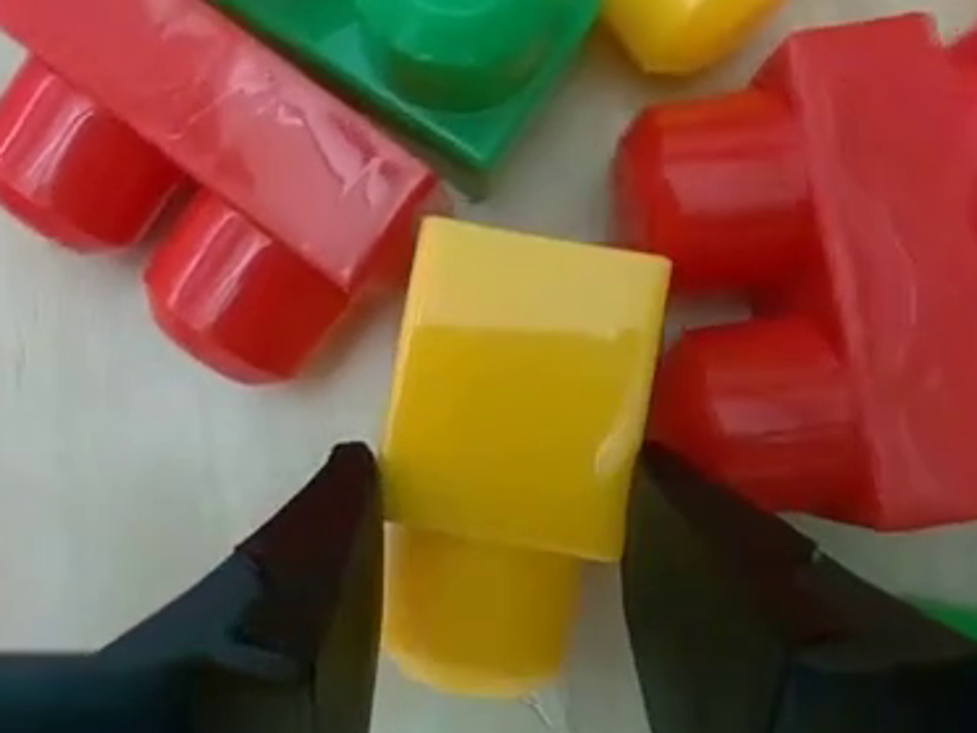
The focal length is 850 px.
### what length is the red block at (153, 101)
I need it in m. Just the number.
0.052

